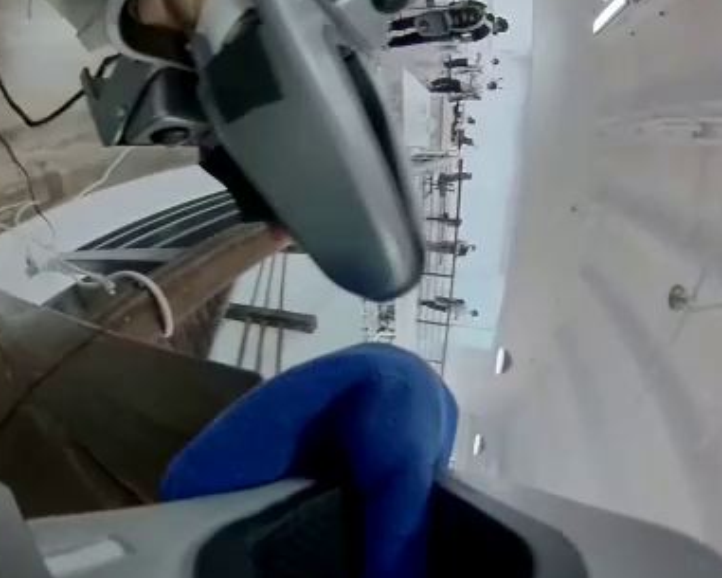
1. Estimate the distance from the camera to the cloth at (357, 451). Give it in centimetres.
7.9 centimeters
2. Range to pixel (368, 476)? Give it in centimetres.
7.6 centimeters
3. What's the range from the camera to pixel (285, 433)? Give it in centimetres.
8.4 centimeters
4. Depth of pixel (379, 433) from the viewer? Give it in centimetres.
7.9 centimeters
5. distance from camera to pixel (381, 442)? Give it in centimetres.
7.8 centimeters
